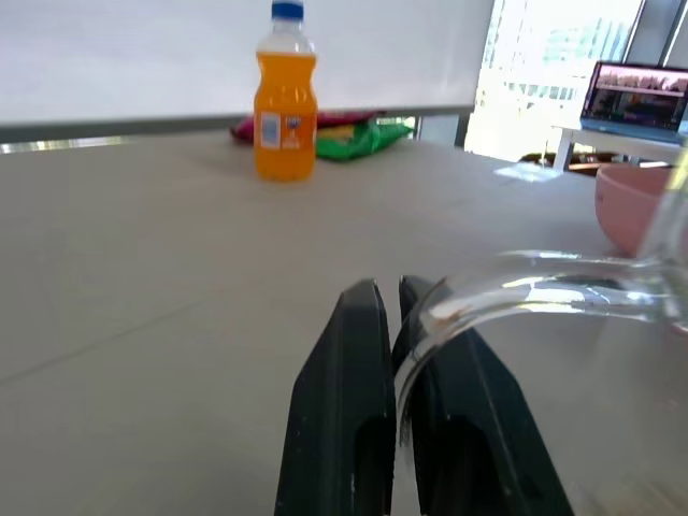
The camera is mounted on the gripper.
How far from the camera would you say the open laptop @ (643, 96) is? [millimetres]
1157 millimetres.
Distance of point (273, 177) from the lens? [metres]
0.427 metres.
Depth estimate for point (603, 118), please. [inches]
48.3 inches.
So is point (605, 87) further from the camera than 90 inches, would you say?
No.
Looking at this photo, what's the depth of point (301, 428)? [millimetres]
62 millimetres.
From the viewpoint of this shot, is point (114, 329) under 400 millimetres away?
Yes.
